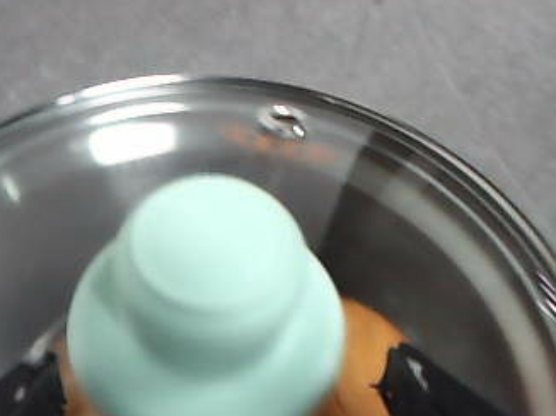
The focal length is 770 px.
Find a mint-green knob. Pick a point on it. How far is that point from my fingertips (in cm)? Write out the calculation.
Where the fingertips would meet: pixel (230, 372), depth ≈ 12.3 cm
Mint-green knob: pixel (205, 317), depth ≈ 11.7 cm
Ahead = object depth - fingertip depth = 11.7 - 12.3 = -0.6 cm
Right of the fingertips ≈ -0.4 cm
Down from the fingertips ≈ -1.0 cm
Straight-line distance = sqrt(ahead^2 + right^2 + down^2) = sqrt((-0.6)^2 + (-0.4)^2 + (-1.0)^2) = 1.2 cm
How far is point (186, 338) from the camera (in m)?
0.120
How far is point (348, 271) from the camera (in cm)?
20.5
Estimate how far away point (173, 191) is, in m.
0.126
